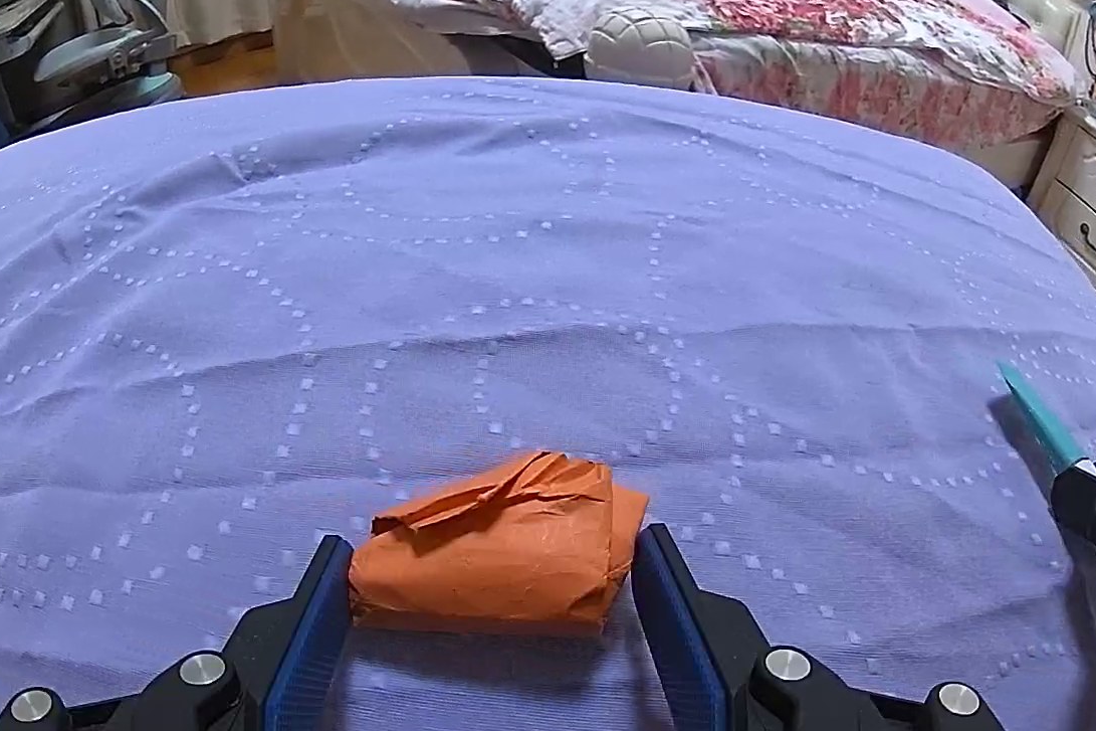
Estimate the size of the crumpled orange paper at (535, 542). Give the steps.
Physical size ≈ 5.2 cm
Opposite edges: (369, 537), (634, 545)
Size in the image = sqrt((634 - 369)^2 + (545 - 537)^2) = 265 px
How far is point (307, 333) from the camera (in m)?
0.184
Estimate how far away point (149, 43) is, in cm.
161.0
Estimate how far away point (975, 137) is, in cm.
87.1
